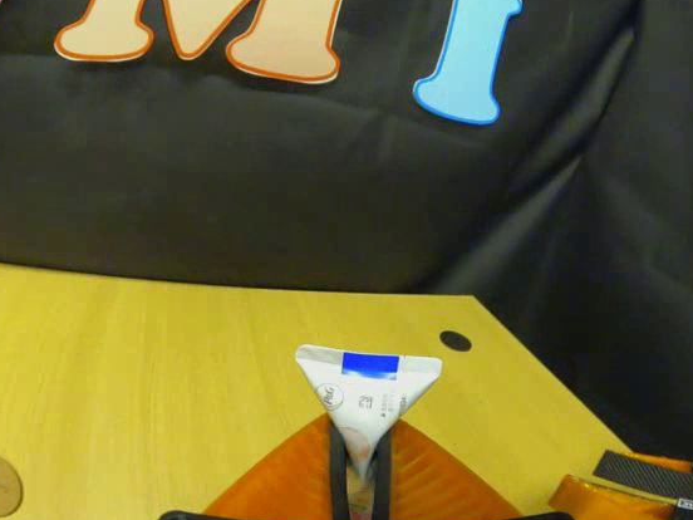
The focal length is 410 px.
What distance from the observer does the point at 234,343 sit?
0.472m

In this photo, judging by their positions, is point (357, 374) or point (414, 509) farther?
point (357, 374)

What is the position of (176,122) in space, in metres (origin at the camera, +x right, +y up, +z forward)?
(-0.212, 0.190, 0.438)

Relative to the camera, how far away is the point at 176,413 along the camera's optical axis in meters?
0.349

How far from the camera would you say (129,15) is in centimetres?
33.3

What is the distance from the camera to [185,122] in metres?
0.442

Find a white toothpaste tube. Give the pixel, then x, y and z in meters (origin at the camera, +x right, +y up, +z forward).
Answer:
(368, 381), at (0.007, -0.048, 0.133)

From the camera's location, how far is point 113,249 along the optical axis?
0.490 meters

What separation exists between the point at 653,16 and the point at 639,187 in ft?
1.506

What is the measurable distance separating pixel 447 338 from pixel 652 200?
516mm

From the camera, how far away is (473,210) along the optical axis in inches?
28.45

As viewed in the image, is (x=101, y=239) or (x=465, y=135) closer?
(x=101, y=239)

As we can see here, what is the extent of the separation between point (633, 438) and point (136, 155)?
113.1cm

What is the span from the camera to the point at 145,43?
36.4 centimetres

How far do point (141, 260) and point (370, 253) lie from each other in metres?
0.368

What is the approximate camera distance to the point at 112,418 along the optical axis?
0.316 metres

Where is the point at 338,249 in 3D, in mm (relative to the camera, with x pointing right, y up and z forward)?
(-13, 19, 643)

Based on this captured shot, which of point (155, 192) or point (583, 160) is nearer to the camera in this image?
point (155, 192)
